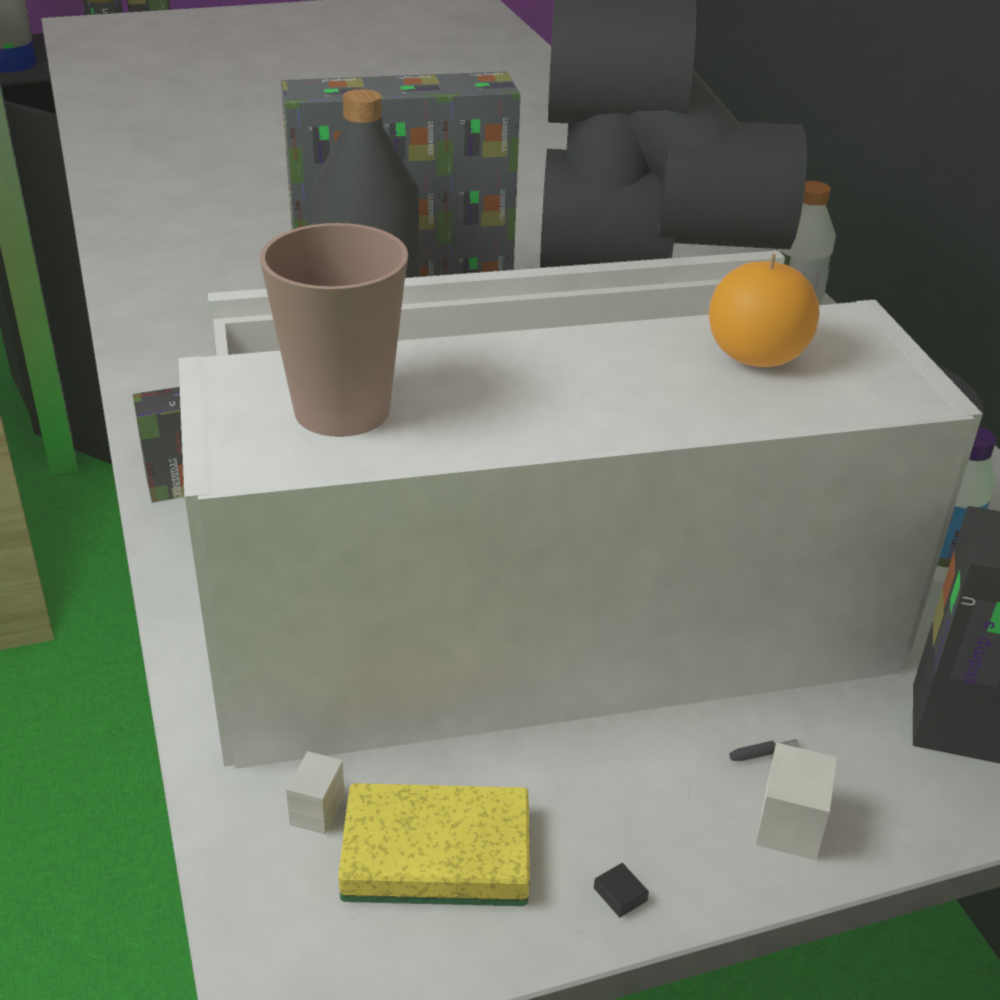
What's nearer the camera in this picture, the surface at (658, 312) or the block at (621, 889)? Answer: The block at (621, 889).
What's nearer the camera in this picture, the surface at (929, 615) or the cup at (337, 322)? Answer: The cup at (337, 322).
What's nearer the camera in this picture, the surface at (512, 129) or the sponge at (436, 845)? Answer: The sponge at (436, 845).
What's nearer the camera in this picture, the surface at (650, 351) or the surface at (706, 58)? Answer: The surface at (650, 351).
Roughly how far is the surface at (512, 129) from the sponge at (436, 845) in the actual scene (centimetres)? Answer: About 63.5 centimeters.
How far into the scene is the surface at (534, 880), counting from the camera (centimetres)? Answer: About 80.1 centimeters.
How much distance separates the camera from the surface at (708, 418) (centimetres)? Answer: About 81.5 centimeters.
